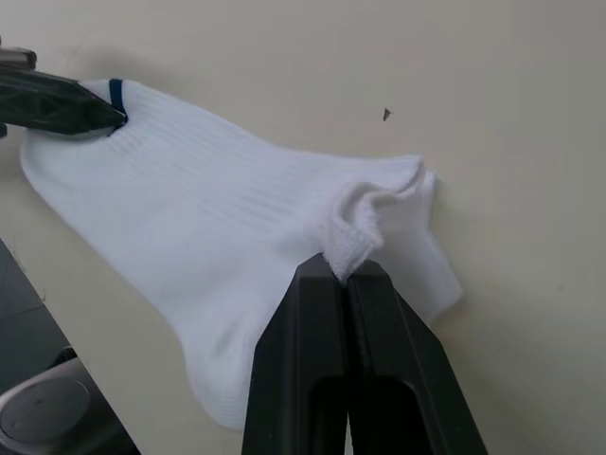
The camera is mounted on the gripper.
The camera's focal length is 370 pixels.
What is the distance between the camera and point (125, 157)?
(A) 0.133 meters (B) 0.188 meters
(B)

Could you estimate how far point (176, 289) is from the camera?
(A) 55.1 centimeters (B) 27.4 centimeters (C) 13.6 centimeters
(C)

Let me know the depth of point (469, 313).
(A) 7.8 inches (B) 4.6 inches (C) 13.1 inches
(B)

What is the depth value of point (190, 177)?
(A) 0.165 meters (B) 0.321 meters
(A)

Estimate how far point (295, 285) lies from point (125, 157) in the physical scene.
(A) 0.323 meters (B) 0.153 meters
(B)

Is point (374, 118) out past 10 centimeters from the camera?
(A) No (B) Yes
(B)

